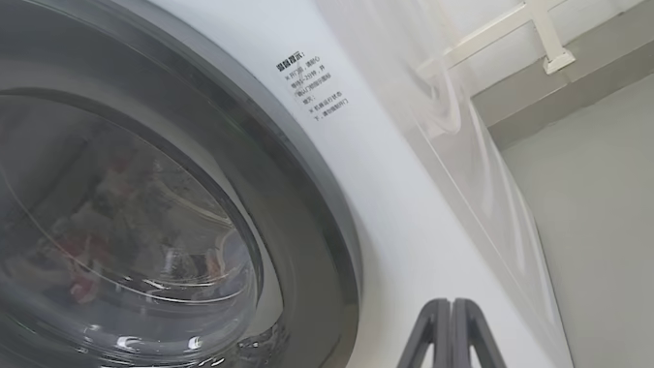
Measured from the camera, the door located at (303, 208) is 33.4 centimeters away.
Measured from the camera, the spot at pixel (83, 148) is 44.9 centimeters away.
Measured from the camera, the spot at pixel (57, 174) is 47.1 centimeters away.
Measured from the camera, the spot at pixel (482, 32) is 97.4 centimeters away.
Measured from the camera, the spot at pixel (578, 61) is 94.7 centimeters away.
